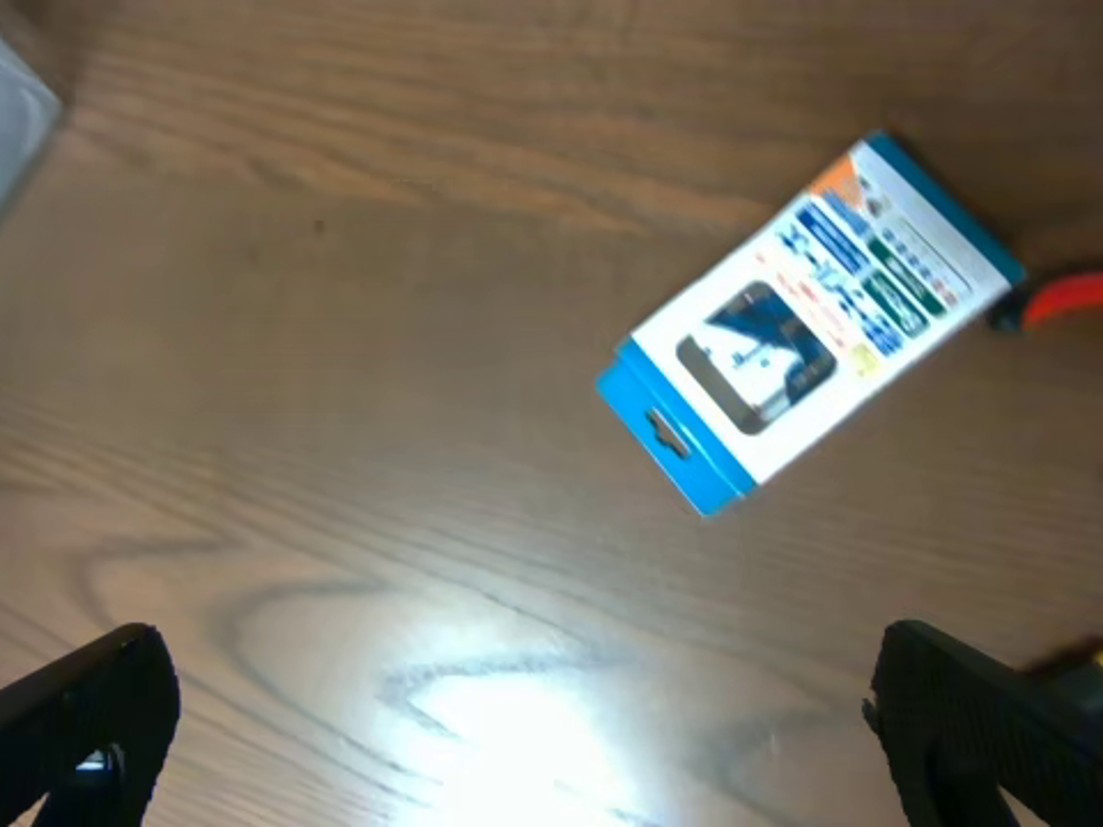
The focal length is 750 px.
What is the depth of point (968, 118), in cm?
29.3
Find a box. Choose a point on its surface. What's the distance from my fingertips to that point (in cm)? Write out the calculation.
Where the fingertips would meet: pixel (508, 684), depth ~ 9.5 cm
Box: pixel (872, 267), depth ~ 27.8 cm
Ahead = object depth - fingertip depth = 27.8 - 9.5 = 18.3 cm
Right of the fingertips ~ 13.6 cm
Down from the fingertips ~ -8.8 cm
Straight-line distance = sqrt(ahead**2 + right**2 + down**2) = sqrt(18.3**2 + 13.6**2 + (-8.8)**2) = 24.4 cm
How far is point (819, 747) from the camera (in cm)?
29.3
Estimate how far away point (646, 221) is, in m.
0.33
